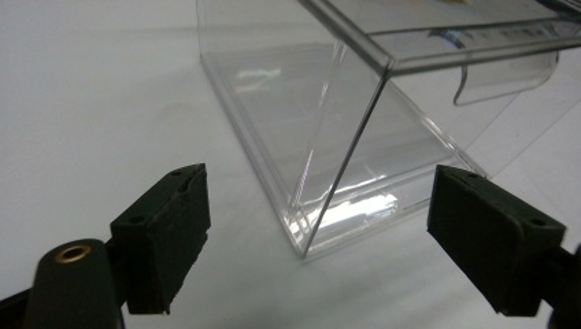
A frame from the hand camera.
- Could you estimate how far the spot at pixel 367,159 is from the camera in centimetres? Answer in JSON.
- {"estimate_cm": 20.7}
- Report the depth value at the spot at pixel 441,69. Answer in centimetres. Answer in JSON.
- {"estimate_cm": 7.6}
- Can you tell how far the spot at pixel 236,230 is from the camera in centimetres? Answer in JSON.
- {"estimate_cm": 15.8}
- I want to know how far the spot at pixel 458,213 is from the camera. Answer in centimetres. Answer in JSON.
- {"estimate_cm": 8.4}
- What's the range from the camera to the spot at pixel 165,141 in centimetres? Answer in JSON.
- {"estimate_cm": 18.9}
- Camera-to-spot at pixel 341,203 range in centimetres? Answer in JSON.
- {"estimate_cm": 18.0}
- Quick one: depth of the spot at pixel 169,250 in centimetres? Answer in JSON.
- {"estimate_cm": 7.3}
